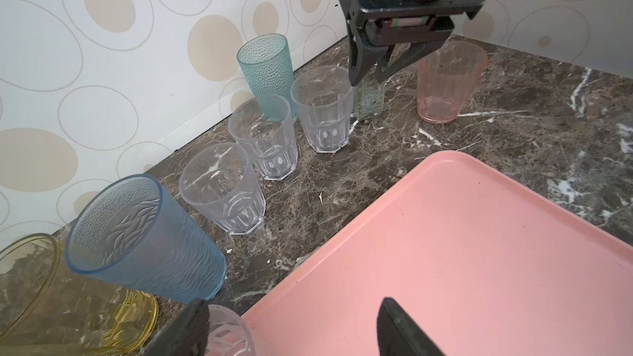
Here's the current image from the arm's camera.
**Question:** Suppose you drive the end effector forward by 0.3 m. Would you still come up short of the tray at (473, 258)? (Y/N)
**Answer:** N

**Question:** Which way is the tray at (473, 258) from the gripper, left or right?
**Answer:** right

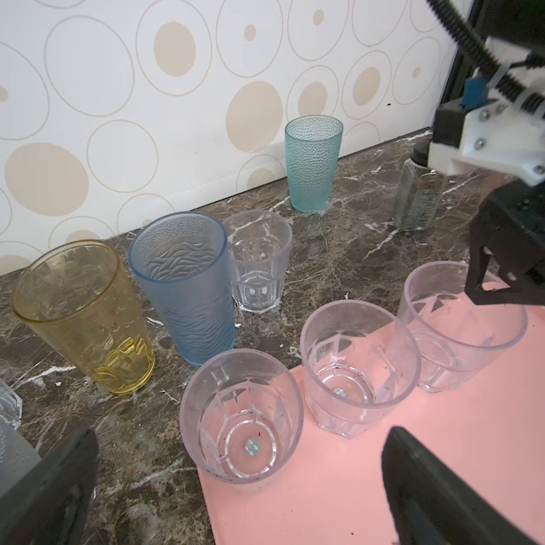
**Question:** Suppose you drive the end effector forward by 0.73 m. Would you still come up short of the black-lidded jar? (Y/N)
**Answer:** N

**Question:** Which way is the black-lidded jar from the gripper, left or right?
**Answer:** right

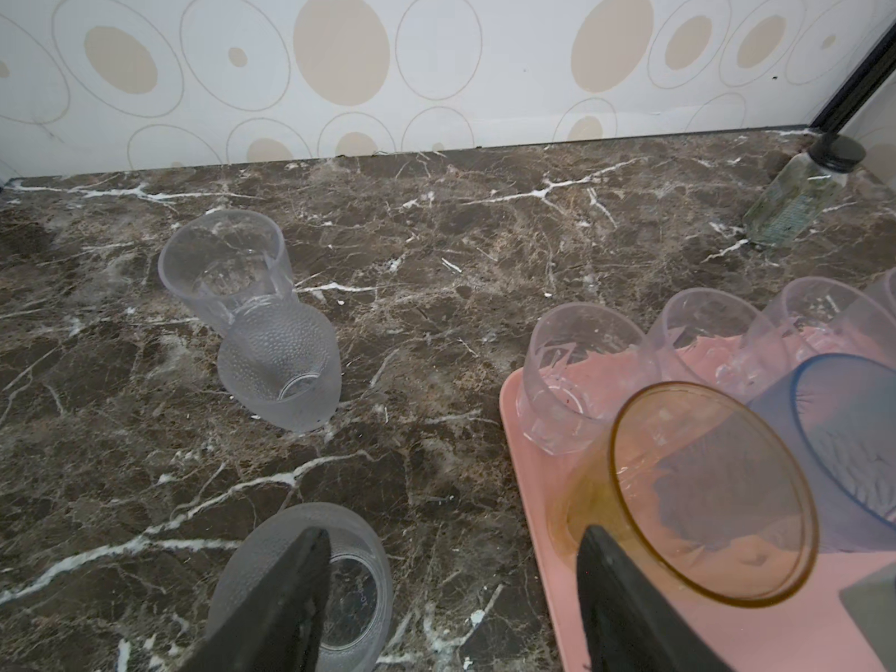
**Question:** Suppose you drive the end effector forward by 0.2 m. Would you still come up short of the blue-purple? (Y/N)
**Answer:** N

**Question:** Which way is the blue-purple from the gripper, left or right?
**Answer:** right

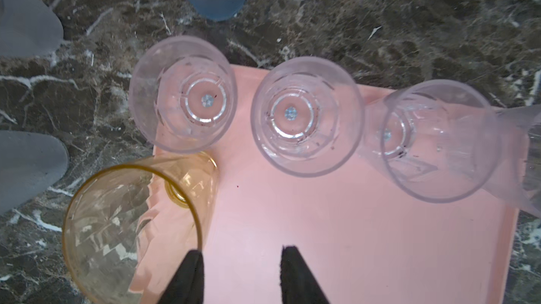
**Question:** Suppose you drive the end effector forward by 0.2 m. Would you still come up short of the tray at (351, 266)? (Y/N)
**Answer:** N

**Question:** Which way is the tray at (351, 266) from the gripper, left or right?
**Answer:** right

